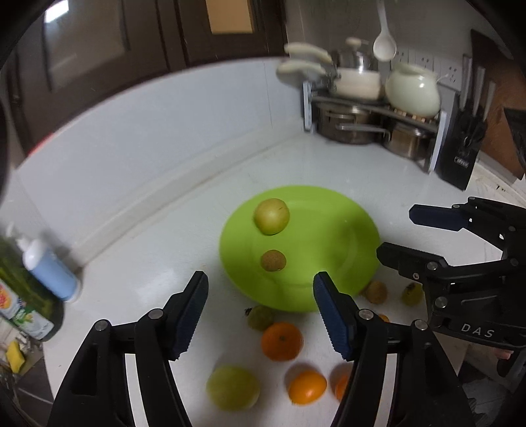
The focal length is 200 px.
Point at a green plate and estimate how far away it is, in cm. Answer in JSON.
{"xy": [329, 235], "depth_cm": 27.3}
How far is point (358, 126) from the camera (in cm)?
42.2
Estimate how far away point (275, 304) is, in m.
0.199
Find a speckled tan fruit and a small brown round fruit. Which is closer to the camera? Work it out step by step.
Speckled tan fruit: pixel (375, 292), depth ≈ 18.6 cm
Small brown round fruit: pixel (273, 260), depth ≈ 23.1 cm
Depths: 18.6 < 23.1
Closer: speckled tan fruit
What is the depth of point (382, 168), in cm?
39.9
